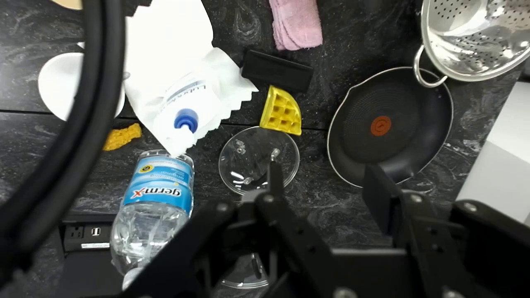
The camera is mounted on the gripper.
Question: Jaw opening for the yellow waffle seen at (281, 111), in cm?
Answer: 7.1cm.

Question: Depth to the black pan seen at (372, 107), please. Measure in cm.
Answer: 62.4cm.

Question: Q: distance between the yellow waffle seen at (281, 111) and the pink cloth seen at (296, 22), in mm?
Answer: 152mm.

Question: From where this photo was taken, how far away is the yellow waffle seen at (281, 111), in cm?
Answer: 56.1cm.

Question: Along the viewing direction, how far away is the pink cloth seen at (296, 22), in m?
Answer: 0.500m.

